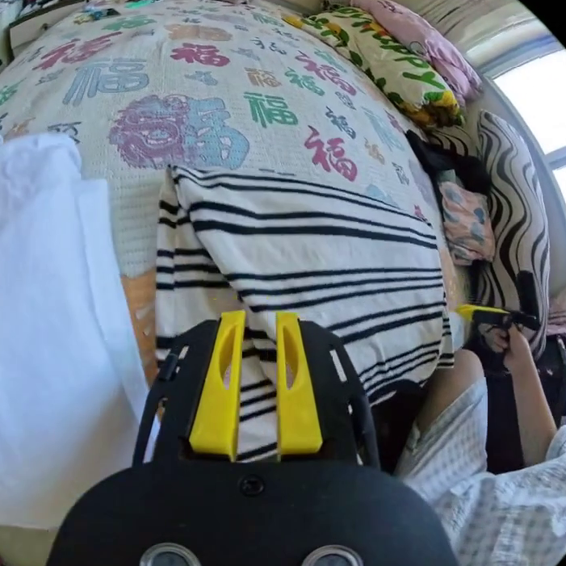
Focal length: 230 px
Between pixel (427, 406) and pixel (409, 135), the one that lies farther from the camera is pixel (409, 135).
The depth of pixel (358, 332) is 29 cm.
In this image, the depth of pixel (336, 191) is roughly 31 cm.
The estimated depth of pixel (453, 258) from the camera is 57 cm.
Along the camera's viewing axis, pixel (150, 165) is 21 cm out.
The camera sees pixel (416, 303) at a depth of 36 cm.
